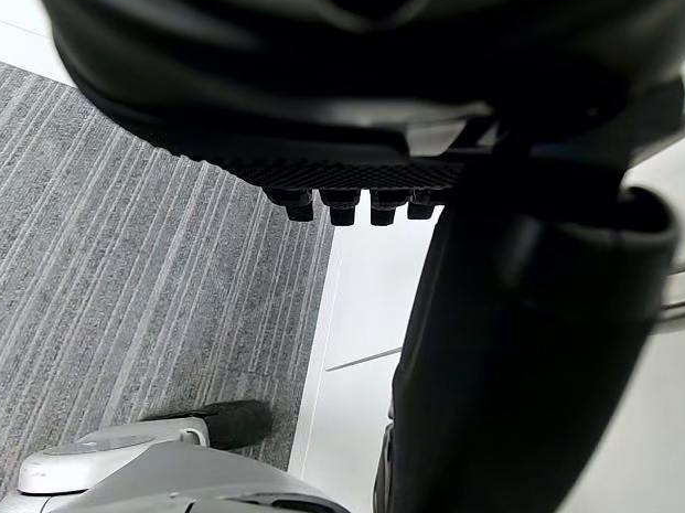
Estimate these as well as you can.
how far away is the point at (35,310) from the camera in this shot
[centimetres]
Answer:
51.5 cm
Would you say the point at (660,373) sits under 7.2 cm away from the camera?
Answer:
no
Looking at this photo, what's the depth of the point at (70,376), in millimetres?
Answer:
501 mm
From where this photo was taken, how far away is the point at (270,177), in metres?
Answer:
0.074 m
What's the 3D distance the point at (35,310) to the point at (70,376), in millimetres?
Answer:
115 mm
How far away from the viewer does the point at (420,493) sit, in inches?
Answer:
2.3 in
